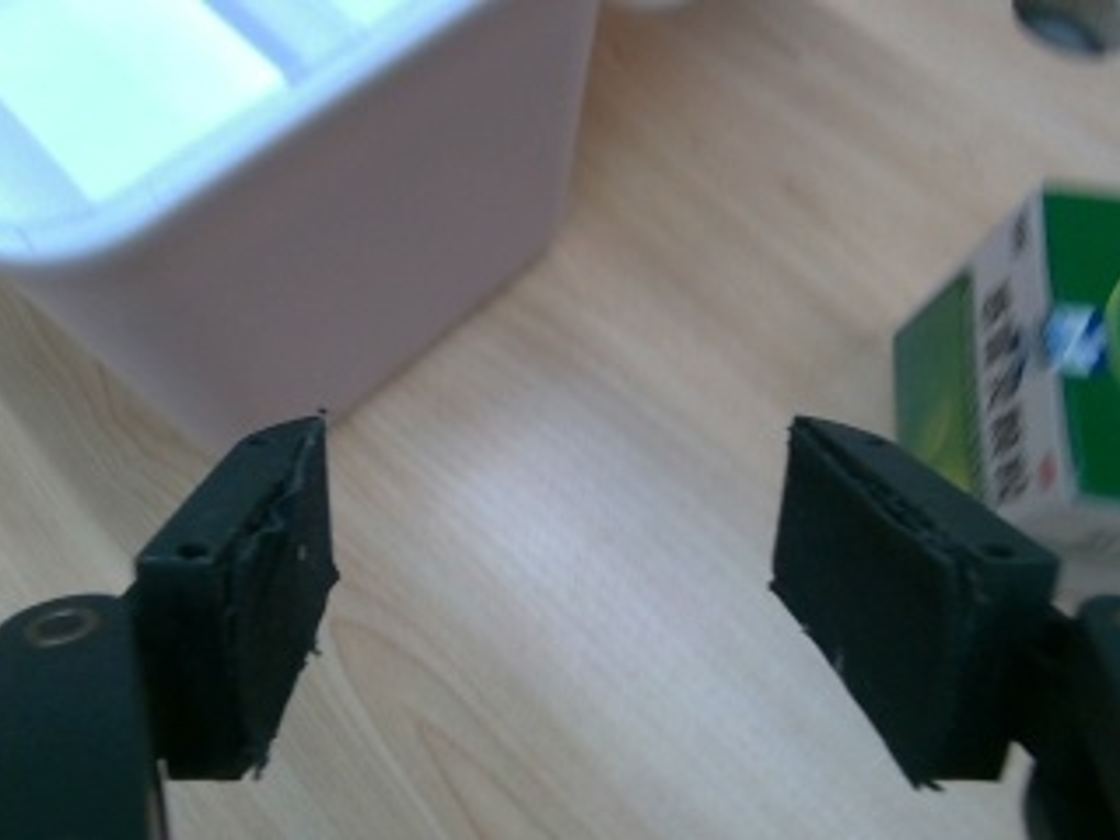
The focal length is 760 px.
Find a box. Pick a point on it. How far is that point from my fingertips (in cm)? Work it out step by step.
Where the fingertips would meet: pixel (552, 463), depth: about 11.2 cm
Box: pixel (1069, 351), depth: about 17.6 cm
Ahead = object depth - fingertip depth = 17.6 - 11.2 = 6.4 cm
Right of the fingertips: about 12.5 cm
Down from the fingertips: about -2.2 cm
Distance = sqrt(ahead^2 + right^2 + down^2) = sqrt(6.4^2 + 12.5^2 + (-2.2)^2) = 14.2 cm
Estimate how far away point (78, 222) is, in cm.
13.0
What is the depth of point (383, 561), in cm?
23.5
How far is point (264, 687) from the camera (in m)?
0.075
